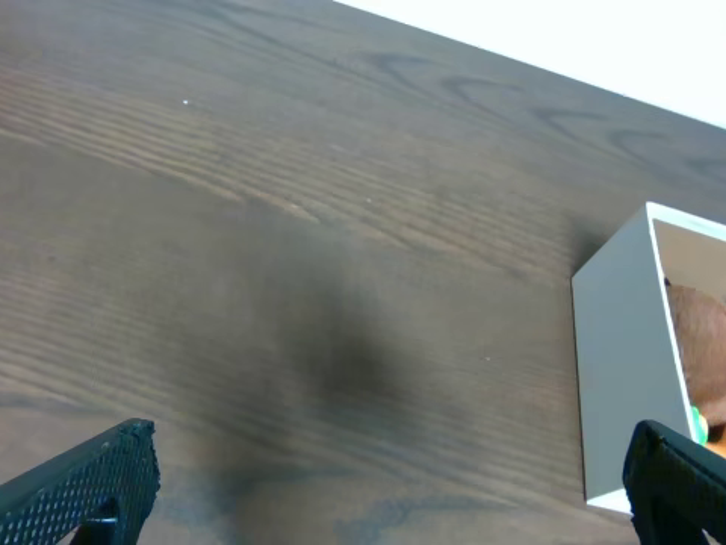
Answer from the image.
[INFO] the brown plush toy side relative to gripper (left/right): Right
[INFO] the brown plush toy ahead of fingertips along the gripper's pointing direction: 0.174 m
